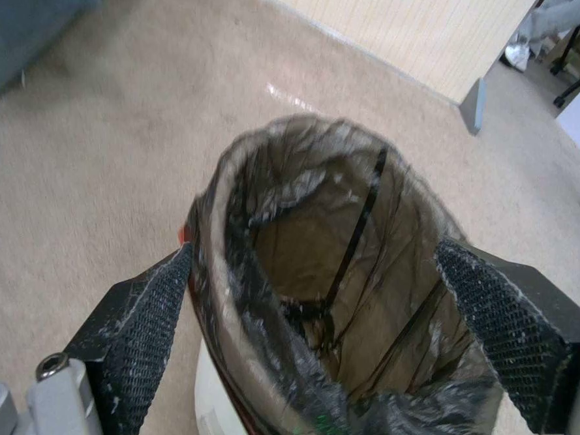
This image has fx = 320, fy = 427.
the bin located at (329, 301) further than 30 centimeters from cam yes
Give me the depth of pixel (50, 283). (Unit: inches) about 15.2 inches
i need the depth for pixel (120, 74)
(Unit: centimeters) about 60.2 centimeters
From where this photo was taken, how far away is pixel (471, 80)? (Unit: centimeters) about 123.8 centimeters
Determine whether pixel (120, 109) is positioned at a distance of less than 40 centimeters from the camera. no
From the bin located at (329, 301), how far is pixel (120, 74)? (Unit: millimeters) about 500 millimeters
